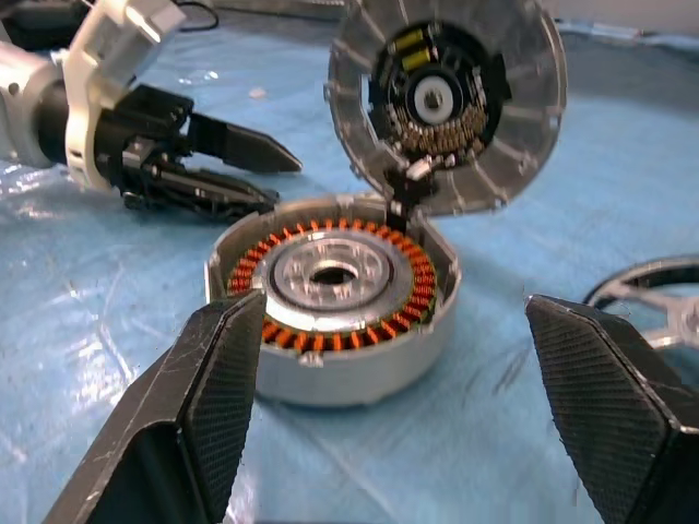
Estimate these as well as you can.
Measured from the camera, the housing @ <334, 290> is 0.157 m away.
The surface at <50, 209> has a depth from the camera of 0.268 m.
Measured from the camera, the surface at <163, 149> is 0.237 m away.
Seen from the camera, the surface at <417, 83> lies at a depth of 0.162 m.
